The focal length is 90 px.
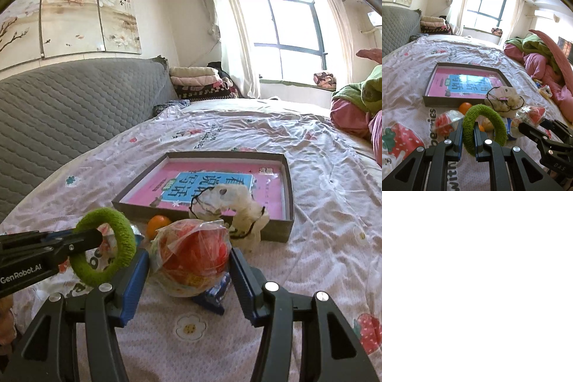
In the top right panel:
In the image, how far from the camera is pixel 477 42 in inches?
45.94

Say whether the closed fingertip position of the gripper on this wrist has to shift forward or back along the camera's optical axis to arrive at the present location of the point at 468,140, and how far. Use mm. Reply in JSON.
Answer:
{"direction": "back", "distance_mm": 33}

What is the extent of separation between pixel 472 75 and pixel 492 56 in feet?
1.343

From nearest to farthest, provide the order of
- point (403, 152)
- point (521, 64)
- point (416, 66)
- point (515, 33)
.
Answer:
1. point (403, 152)
2. point (416, 66)
3. point (521, 64)
4. point (515, 33)

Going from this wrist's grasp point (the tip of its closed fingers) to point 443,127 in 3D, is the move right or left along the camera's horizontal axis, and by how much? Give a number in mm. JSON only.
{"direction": "left", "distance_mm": 48}

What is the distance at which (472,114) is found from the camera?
0.112 meters

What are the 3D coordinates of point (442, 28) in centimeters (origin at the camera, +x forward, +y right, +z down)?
(134.4, -65.0, -134.0)

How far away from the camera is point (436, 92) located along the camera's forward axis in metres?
0.260

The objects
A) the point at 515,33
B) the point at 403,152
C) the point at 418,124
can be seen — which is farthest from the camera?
the point at 515,33

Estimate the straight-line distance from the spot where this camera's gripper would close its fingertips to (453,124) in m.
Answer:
0.044

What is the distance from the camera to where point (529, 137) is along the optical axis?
10.8 cm

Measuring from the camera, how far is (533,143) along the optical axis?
199mm

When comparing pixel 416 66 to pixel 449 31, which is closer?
pixel 416 66

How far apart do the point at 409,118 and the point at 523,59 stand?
1.006 meters

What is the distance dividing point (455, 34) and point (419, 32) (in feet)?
3.651

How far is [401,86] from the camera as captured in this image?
0.232m

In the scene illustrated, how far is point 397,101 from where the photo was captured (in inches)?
7.51

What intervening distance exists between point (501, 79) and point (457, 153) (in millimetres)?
389

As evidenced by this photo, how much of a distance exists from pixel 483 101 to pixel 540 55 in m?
0.748

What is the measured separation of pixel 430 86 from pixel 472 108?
0.219 meters

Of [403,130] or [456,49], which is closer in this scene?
[403,130]

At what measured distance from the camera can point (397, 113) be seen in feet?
0.530

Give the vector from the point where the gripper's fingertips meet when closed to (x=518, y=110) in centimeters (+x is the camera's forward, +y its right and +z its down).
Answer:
(1.9, 8.5, -1.6)

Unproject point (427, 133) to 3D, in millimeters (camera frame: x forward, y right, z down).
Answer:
(158, -105, 79)

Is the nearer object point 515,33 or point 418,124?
point 418,124

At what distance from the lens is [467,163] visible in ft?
0.458

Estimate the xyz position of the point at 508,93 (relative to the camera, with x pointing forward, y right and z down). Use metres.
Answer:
(0.229, 0.083, -0.004)
